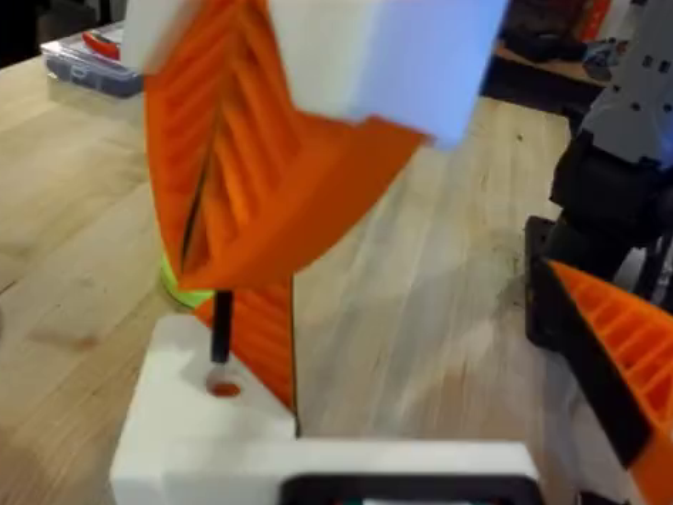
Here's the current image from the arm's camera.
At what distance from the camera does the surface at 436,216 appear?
562 millimeters

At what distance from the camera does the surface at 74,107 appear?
614 millimeters

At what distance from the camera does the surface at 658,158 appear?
374 millimeters

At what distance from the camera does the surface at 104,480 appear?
270 millimeters

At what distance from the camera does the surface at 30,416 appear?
289 millimeters

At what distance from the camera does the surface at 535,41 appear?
1720 millimeters

